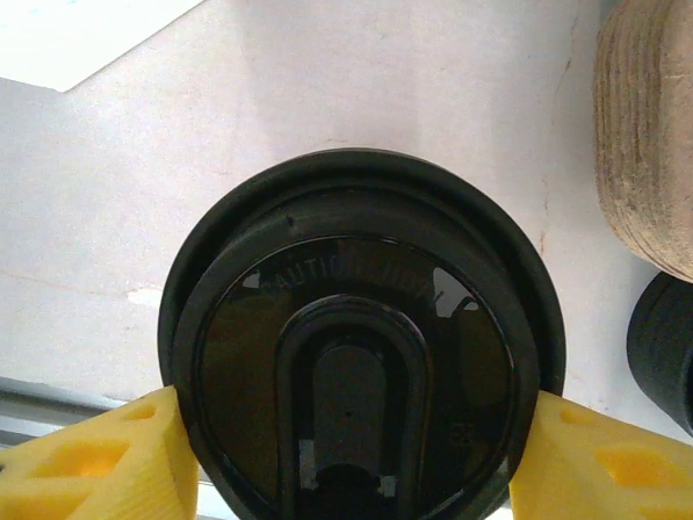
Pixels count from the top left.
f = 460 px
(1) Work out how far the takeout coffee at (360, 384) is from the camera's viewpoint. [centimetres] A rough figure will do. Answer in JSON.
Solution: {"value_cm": 8}
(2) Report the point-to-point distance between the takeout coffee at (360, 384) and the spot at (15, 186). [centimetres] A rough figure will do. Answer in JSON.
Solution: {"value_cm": 20}
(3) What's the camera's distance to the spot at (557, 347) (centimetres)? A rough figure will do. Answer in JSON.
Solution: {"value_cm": 9}
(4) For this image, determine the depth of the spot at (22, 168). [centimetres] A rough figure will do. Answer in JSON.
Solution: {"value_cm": 20}
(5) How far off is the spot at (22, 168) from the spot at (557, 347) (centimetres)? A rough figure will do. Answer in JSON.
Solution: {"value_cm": 22}
